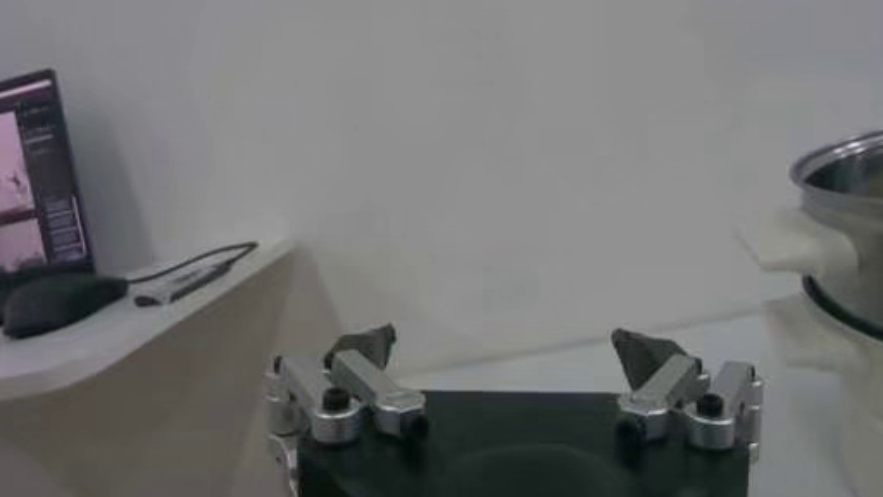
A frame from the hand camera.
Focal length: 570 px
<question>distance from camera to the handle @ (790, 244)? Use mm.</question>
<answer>313 mm.</answer>
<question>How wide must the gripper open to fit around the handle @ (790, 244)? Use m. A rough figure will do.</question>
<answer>0.06 m.</answer>
